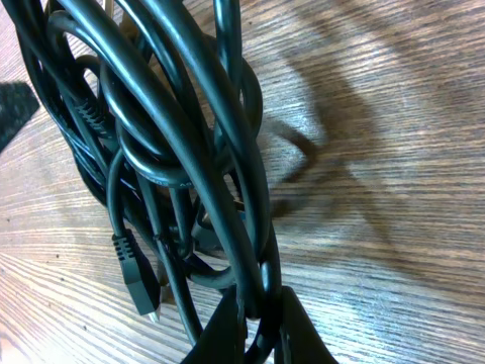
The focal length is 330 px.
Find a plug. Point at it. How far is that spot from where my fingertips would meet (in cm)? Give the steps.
Where the fingertips would meet: pixel (261, 301), depth: about 9.5 cm
Plug: pixel (140, 281), depth: about 15.7 cm
Forward = object depth - fingertip depth = 15.7 - 9.5 = 6.2 cm
Right of the fingertips: about -5.8 cm
Down from the fingertips: about 1.3 cm
Total distance = sqrt(forward^2 + right^2 + down^2) = sqrt(6.2^2 + (-5.8)^2 + 1.3^2) = 8.6 cm
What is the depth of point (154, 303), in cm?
16.6
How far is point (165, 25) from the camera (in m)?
0.065
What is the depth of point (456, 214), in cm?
9.0
